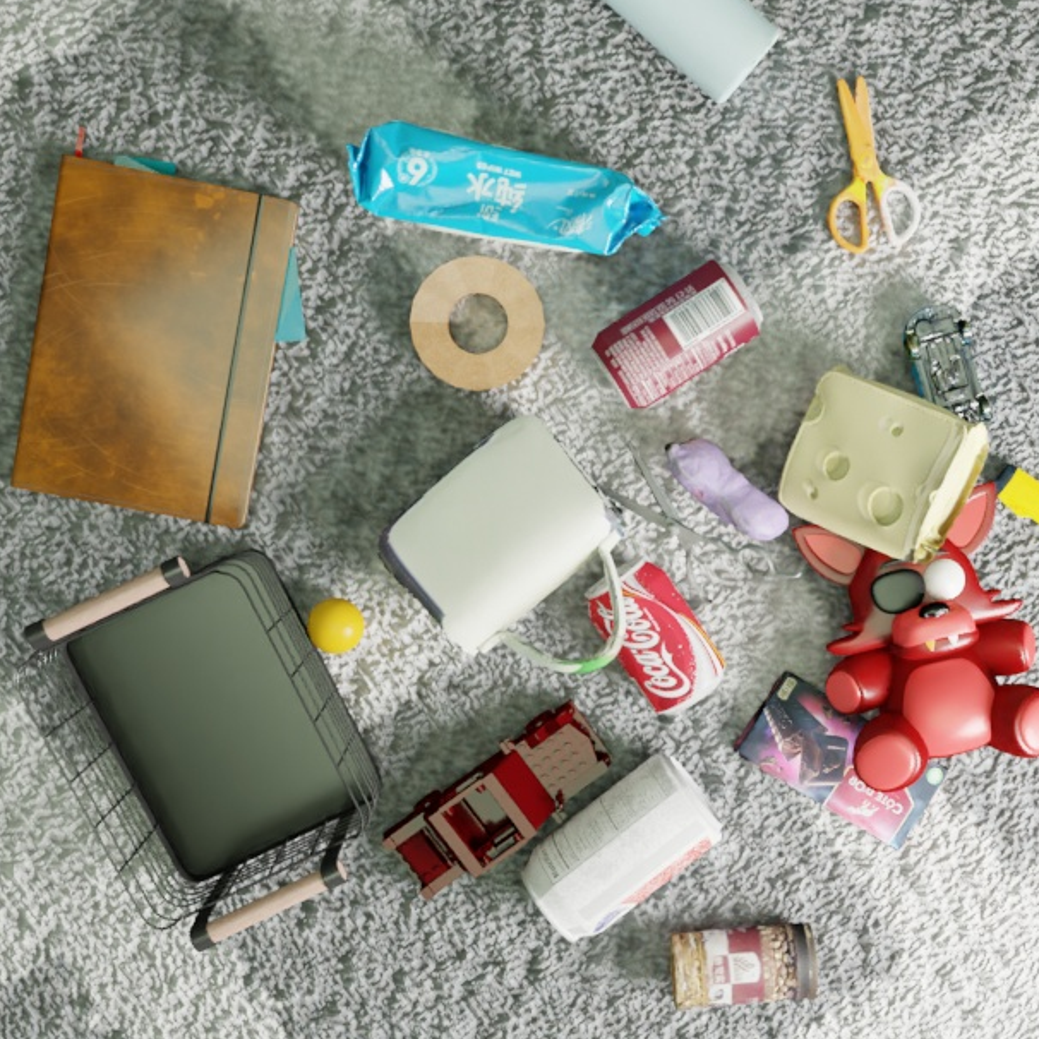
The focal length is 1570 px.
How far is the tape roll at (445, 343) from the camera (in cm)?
111.4
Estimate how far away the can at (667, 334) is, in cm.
111.0
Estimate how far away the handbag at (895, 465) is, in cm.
110.3
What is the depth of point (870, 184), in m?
1.129
